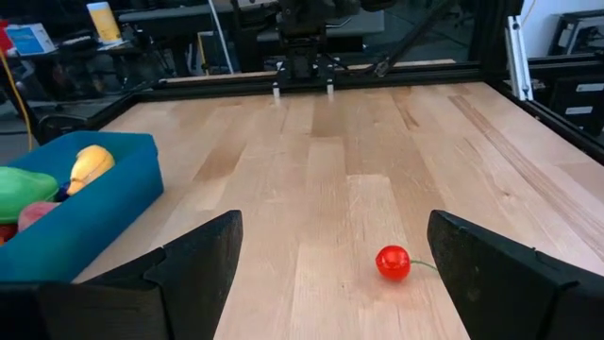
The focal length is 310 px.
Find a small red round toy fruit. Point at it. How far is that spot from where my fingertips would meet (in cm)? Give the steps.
Where the fingertips would meet: at (333, 226), depth ≈ 11.0 cm
Small red round toy fruit: at (394, 263), depth ≈ 22.3 cm
Ahead = object depth - fingertip depth = 22.3 - 11.0 = 11.3 cm
Right of the fingertips ≈ 5.5 cm
Down from the fingertips ≈ 4.7 cm
Straight-line distance = √(ahead² + right² + down²) = √(11.3² + 5.5² + 4.7²) = 13.4 cm
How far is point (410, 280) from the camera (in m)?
0.231
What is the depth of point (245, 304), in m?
0.226
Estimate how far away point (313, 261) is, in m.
0.255
